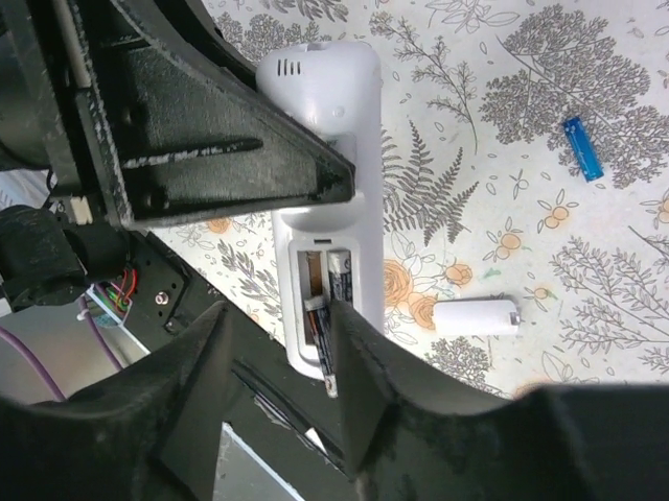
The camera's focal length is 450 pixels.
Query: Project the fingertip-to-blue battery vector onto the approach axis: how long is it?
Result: Something like 17.0 cm.
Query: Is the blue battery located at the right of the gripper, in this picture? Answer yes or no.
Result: yes
